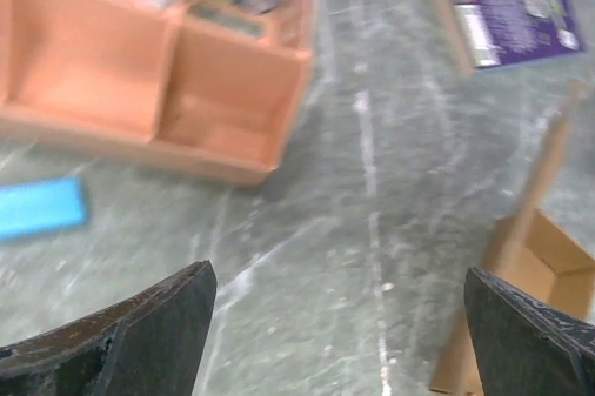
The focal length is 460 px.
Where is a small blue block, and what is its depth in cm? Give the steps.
Pixel: (11, 212)
Endpoints: (22, 184), (31, 233)
Size in pixels = sqrt((31 - 22)**2 + (233 - 184)**2) = 50 px
Actual size ~ 3.0 cm
Distance = focal length * actual size / size in pixels = 460 * 3.0 / 50 = 27.6 cm
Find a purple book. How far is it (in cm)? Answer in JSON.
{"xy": [510, 0], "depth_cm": 50.2}
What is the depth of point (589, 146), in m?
0.54
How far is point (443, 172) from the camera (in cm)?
43.6
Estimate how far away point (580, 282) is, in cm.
44.1
